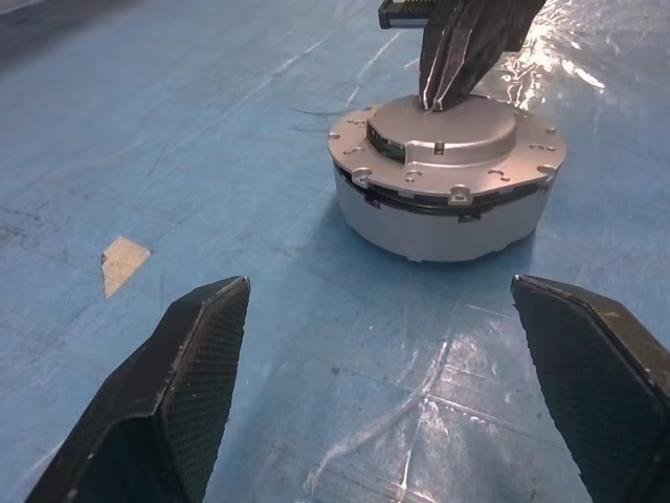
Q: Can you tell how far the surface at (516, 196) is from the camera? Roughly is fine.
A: 0.15m
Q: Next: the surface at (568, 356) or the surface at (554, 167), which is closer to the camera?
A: the surface at (568, 356)
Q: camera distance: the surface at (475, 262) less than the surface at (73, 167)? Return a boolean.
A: true
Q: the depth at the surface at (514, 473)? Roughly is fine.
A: 0.12m
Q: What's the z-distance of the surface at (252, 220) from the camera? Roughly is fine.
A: 0.21m
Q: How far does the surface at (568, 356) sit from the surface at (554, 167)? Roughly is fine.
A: 0.09m
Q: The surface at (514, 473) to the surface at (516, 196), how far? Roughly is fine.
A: 0.09m
